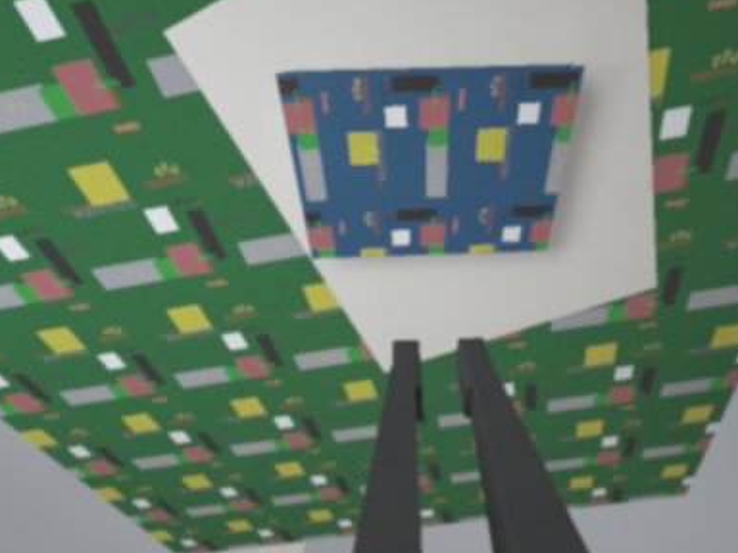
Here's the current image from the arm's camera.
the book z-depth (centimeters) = 30.7
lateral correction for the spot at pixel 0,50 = left
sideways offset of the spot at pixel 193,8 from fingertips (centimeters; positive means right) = -16.0
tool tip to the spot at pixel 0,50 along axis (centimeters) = 23.9
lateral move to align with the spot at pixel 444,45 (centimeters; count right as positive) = 2.2
